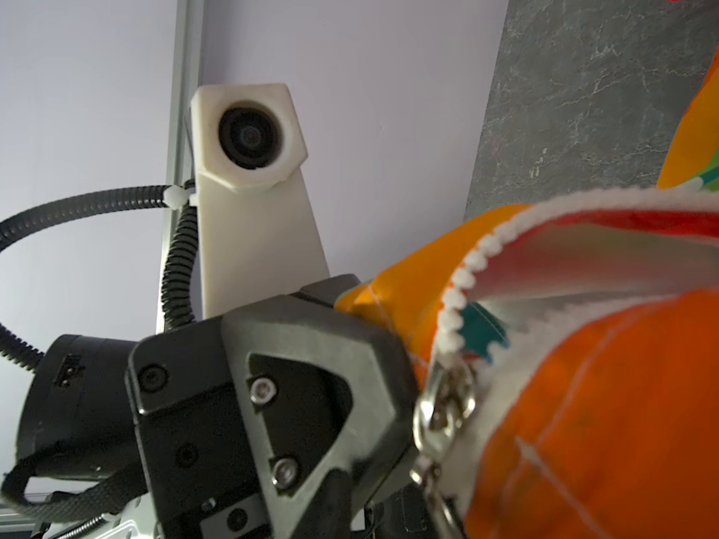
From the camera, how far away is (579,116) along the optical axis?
1.225 feet

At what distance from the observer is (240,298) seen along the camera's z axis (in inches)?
5.80

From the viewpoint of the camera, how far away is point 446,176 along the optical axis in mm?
626

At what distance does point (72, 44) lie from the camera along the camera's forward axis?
52.9 cm

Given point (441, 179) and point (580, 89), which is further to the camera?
point (441, 179)

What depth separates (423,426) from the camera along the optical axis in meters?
0.08

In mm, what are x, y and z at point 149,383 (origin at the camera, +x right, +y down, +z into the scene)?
(-58, 30, 132)

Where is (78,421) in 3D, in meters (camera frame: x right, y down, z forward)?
(-0.111, 0.056, 0.192)

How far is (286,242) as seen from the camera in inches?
5.93

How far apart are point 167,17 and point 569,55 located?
0.46 metres

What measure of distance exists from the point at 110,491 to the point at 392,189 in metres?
0.50

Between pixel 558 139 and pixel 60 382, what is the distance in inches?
16.18

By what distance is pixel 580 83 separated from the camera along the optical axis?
376mm

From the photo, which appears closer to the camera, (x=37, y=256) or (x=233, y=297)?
(x=233, y=297)

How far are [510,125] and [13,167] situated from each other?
0.60 metres

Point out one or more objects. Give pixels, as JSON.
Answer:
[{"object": "metal slider", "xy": [443, 400]}, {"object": "white zipper", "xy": [652, 201]}]

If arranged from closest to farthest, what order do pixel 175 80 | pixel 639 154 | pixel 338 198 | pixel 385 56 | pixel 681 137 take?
pixel 681 137 → pixel 639 154 → pixel 175 80 → pixel 385 56 → pixel 338 198

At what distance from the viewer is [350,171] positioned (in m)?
0.61
